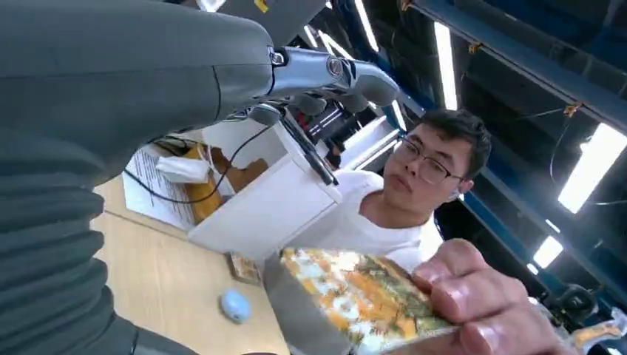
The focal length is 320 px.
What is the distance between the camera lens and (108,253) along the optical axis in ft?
1.30

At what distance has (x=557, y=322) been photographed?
5.267 feet

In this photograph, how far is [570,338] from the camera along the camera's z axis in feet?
5.04
